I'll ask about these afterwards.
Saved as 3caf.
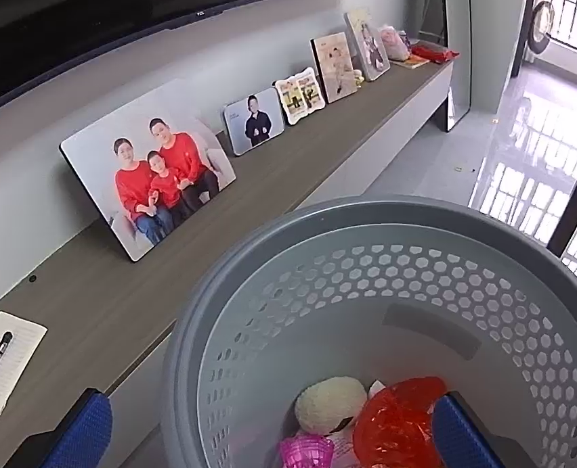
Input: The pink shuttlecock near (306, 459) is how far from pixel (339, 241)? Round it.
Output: 8 in
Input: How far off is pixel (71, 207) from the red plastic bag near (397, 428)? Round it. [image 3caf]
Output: 26 in
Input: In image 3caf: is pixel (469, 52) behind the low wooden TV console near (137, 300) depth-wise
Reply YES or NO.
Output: YES
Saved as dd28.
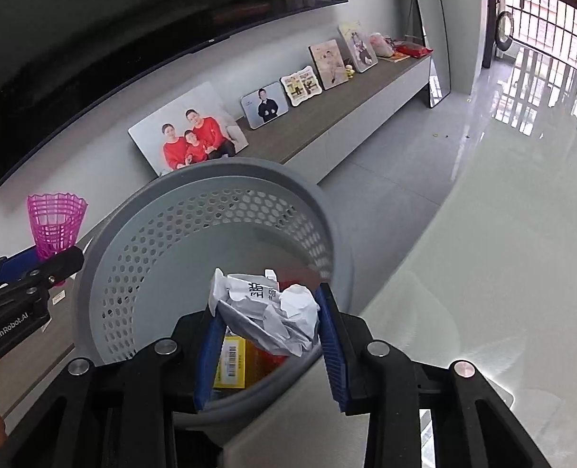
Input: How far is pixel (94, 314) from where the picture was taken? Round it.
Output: 9 in
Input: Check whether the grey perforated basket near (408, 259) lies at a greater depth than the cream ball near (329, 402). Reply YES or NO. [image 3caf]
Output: NO
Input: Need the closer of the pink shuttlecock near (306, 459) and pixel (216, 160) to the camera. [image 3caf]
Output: the pink shuttlecock near (306, 459)
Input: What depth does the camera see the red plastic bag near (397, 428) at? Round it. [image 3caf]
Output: 13 in
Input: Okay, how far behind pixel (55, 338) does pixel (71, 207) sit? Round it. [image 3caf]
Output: 6 in
